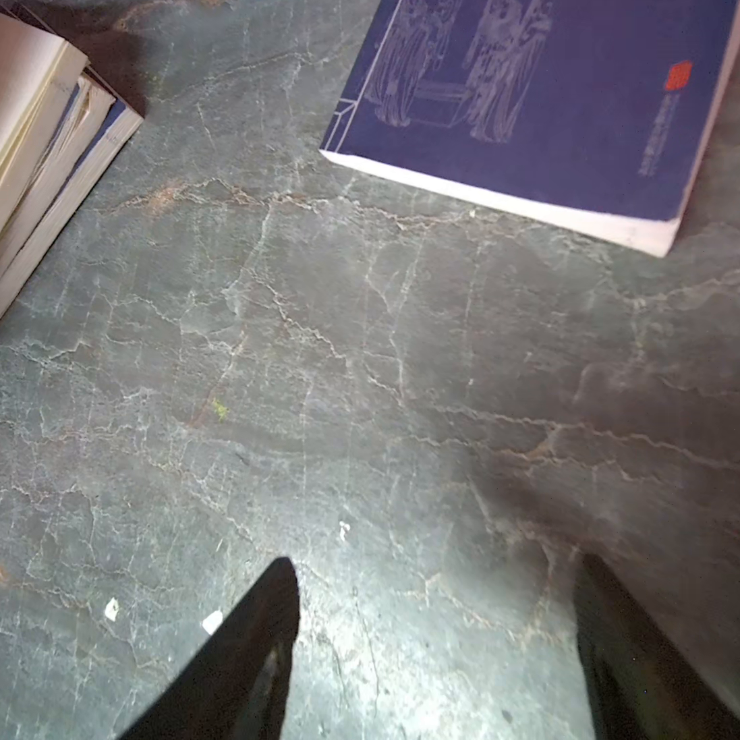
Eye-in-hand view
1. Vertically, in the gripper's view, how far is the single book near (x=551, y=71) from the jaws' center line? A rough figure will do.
Up 92 millimetres
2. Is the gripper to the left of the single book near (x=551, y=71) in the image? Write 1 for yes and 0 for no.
1
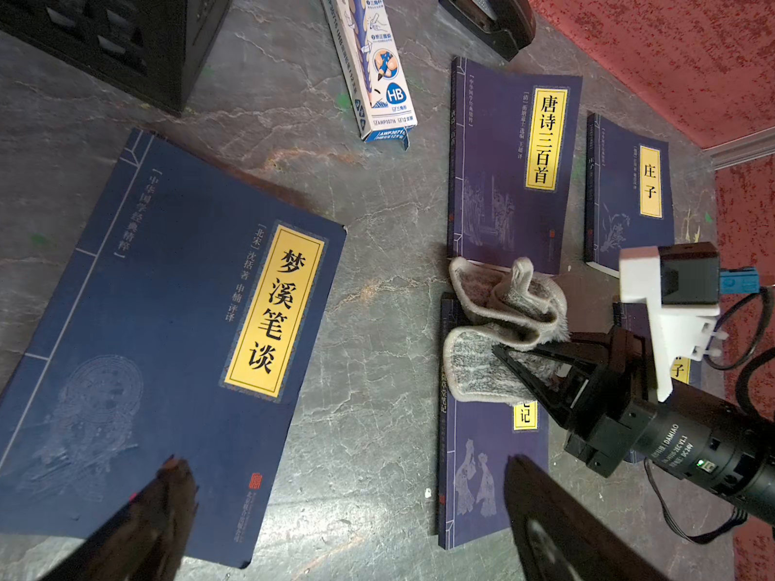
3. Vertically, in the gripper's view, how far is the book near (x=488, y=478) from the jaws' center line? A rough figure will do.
Down 180 millimetres
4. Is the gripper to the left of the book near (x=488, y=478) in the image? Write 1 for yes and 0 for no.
1
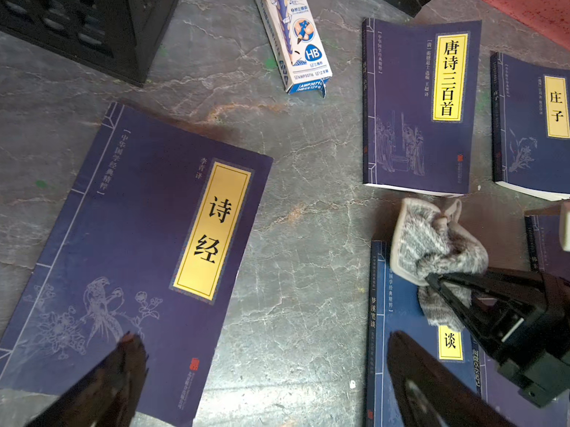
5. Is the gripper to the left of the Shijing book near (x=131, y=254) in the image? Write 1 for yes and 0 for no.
0
